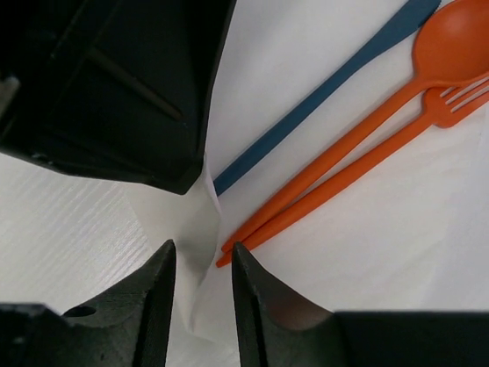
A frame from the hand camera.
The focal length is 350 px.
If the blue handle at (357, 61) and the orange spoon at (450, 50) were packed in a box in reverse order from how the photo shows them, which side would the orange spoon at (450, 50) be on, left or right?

left

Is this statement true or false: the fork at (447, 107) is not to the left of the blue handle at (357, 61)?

true

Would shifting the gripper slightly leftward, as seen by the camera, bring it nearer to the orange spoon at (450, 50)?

no

